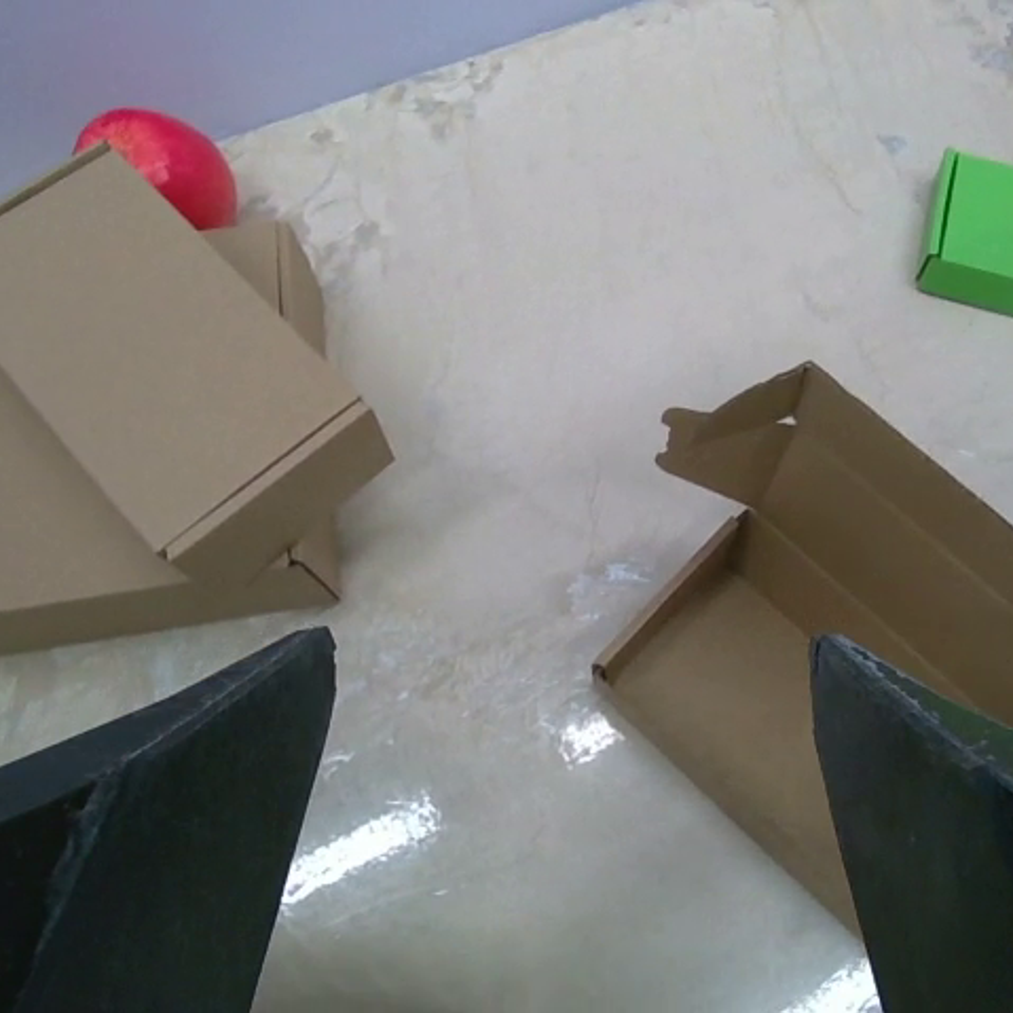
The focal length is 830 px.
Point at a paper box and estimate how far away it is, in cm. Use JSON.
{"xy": [208, 421], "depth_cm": 30.5}
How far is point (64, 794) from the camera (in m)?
0.077
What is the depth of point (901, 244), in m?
0.486
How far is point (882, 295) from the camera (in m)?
0.473
